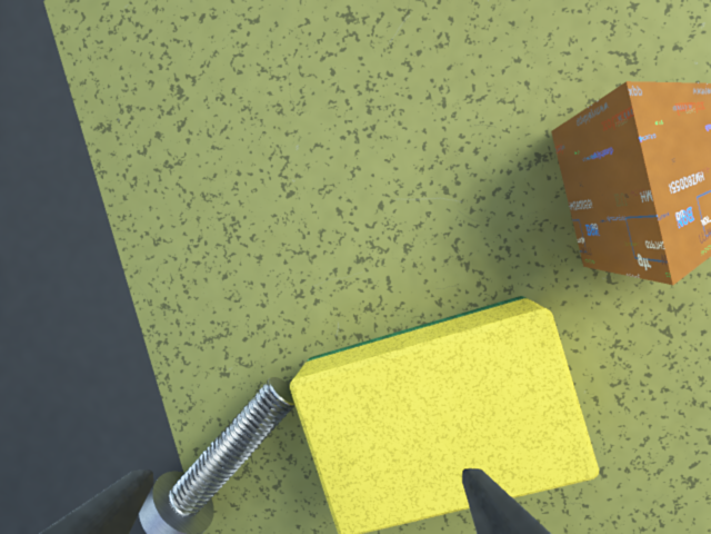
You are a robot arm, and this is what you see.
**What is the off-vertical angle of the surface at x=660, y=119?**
46 deg

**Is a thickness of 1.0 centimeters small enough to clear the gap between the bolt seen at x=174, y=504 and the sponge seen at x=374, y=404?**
no

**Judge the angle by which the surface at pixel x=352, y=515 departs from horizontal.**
0 deg

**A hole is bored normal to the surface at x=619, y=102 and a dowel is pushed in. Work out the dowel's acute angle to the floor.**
0 deg

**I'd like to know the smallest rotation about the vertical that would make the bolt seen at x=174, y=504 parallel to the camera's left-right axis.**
49 deg

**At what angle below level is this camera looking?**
82 deg

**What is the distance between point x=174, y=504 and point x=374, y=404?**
10.0 centimeters

